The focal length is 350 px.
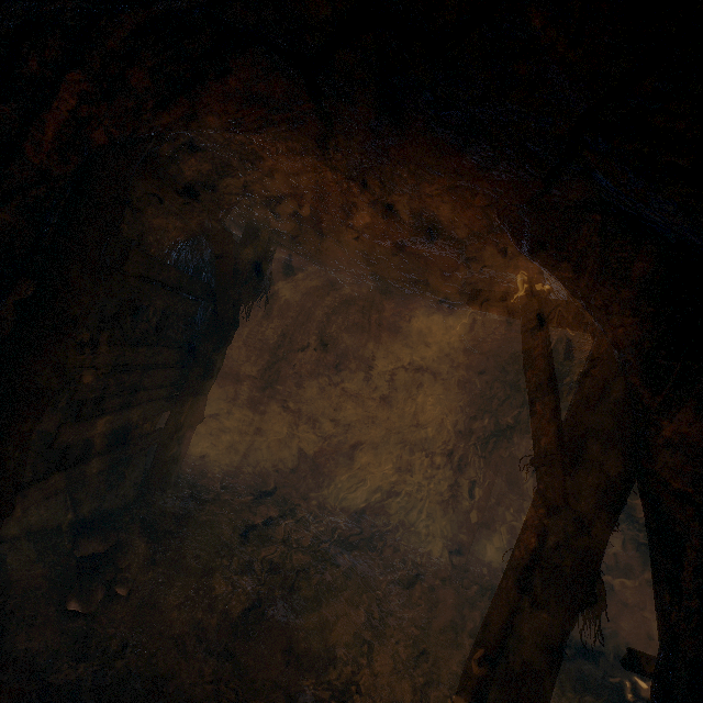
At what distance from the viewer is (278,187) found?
3.71m

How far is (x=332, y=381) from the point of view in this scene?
24.2 ft

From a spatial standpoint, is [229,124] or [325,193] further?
[325,193]

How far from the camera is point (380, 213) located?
11.2 feet

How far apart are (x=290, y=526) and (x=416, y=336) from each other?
431cm

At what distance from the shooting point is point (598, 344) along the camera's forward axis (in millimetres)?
2799

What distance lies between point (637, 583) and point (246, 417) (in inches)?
311

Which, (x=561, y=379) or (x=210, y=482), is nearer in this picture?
(x=561, y=379)

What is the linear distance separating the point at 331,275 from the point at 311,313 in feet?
3.05

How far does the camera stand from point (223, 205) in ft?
14.2

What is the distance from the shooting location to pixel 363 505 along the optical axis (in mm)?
7652

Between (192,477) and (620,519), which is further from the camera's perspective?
(620,519)

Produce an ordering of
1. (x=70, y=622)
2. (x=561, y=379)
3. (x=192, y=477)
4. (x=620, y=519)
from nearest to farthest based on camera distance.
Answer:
(x=70, y=622) → (x=561, y=379) → (x=192, y=477) → (x=620, y=519)

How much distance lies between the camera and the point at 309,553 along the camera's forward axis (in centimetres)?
530

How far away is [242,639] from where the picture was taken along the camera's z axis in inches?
140

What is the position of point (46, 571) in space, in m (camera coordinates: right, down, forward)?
(-3.09, 2.23, 3.56)

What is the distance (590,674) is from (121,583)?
6450mm

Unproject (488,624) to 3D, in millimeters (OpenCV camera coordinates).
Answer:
(1089, 2173, 2799)

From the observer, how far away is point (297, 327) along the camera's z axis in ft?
25.2

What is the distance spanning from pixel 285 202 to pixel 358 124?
1.92 m

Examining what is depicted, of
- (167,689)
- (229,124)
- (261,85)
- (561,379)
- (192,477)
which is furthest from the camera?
(192,477)

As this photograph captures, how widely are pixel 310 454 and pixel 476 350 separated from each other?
3.92 m

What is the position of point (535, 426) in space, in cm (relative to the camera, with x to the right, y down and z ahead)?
(148, 60, 282)
